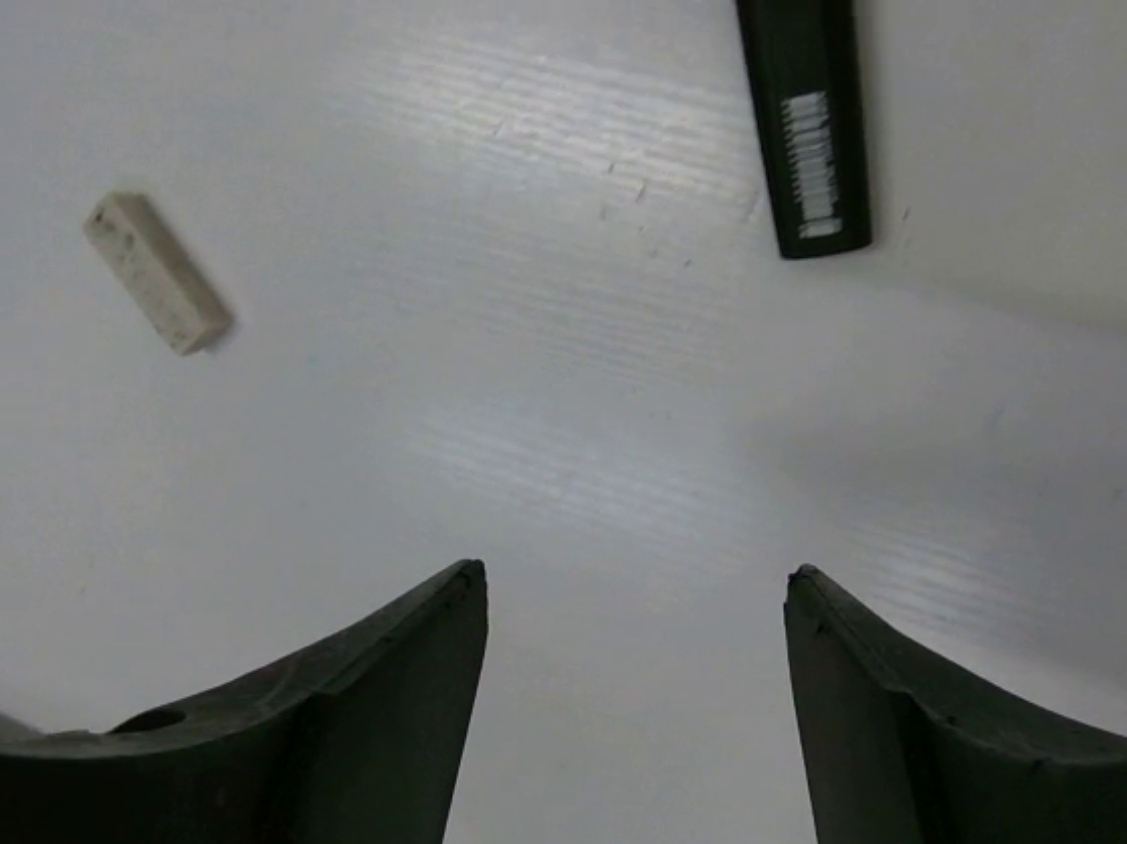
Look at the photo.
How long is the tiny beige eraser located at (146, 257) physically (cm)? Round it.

Maybe 6 centimetres.

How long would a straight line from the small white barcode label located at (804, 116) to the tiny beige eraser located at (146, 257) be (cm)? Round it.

approx 22 centimetres

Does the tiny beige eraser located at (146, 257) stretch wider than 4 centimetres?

no

